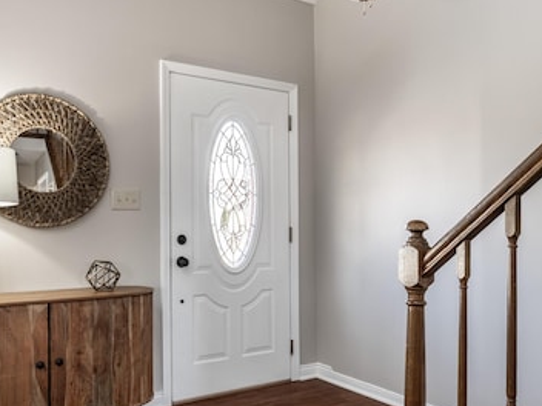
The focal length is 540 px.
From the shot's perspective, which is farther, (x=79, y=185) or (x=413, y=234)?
(x=79, y=185)

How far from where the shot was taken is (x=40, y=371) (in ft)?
8.41

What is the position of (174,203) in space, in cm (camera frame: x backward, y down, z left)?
(-342, 1, 60)

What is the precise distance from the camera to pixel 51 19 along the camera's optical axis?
3.08m

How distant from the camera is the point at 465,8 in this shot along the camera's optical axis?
2.95 meters

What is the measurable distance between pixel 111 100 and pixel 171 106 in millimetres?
367

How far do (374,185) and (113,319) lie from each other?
1.79 metres

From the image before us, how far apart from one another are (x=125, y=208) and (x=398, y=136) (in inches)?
67.3

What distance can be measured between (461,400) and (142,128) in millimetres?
2458

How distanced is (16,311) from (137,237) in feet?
2.97

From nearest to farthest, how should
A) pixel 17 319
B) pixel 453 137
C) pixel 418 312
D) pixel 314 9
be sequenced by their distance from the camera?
1. pixel 418 312
2. pixel 17 319
3. pixel 453 137
4. pixel 314 9

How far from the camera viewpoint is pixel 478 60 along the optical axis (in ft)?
9.43

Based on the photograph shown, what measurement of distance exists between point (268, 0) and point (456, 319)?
248 centimetres

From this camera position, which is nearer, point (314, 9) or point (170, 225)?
point (170, 225)

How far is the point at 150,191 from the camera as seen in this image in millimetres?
3347

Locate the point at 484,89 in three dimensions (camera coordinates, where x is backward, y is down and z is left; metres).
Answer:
(-2.84, -0.59, -1.11)

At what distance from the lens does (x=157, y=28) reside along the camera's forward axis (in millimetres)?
3421

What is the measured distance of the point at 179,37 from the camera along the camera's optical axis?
3.49 meters

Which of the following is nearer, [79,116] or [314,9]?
[79,116]

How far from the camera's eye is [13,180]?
258 centimetres

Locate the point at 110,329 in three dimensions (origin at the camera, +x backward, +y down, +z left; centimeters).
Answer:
(-275, 65, 82)

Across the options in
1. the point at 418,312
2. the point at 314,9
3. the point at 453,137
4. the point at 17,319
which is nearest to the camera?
the point at 418,312

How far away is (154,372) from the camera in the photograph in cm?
329
